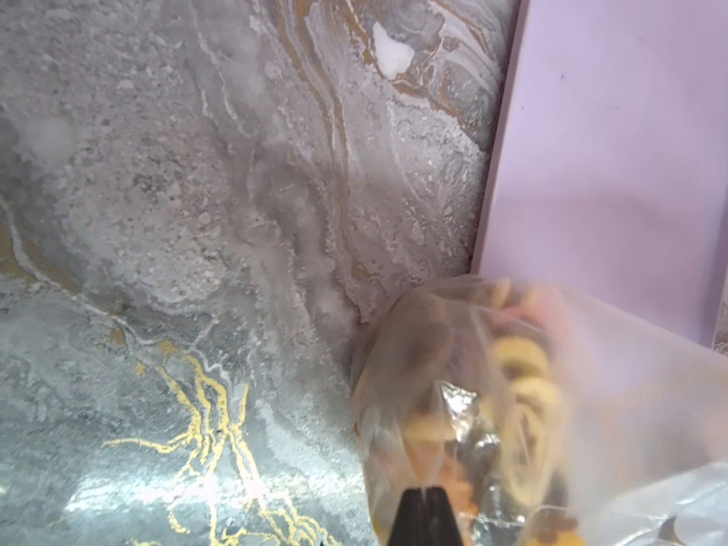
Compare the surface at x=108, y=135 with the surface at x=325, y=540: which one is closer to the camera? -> The surface at x=108, y=135.
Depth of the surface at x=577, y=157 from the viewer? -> Roughly 231 millimetres.
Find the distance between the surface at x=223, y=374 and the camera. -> Roughly 168 millimetres.
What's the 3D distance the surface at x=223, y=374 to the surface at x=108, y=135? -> Roughly 86 millimetres.
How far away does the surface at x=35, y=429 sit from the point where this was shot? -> Roughly 147 millimetres.
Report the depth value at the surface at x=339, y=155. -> Roughly 177 millimetres.
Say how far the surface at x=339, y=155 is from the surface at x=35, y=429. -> Roughly 136 millimetres.
